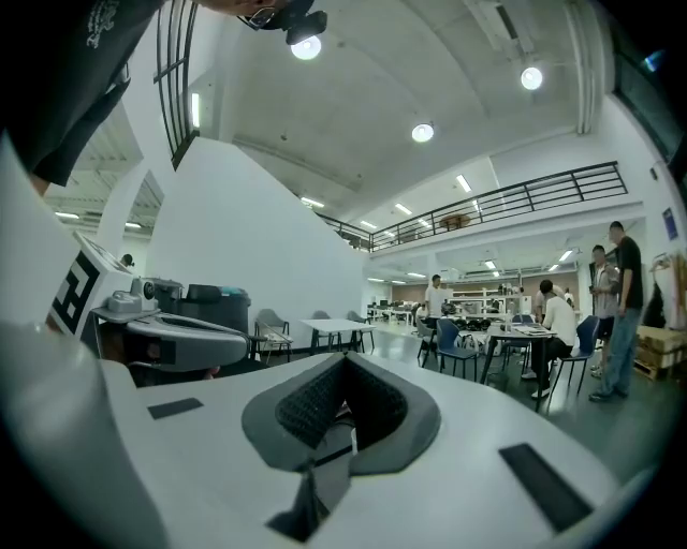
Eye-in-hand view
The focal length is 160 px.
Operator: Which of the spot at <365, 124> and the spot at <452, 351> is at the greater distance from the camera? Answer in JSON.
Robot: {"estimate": "spot at <365, 124>"}
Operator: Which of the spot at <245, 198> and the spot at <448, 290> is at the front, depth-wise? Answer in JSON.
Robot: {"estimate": "spot at <245, 198>"}
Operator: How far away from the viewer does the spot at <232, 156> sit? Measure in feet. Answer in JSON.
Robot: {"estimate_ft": 7.0}
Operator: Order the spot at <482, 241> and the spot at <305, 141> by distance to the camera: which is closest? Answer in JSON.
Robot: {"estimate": "spot at <482, 241>"}
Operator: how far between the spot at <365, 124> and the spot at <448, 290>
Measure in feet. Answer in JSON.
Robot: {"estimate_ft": 17.1}
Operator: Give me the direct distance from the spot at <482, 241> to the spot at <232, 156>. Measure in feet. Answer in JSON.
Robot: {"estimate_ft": 17.4}
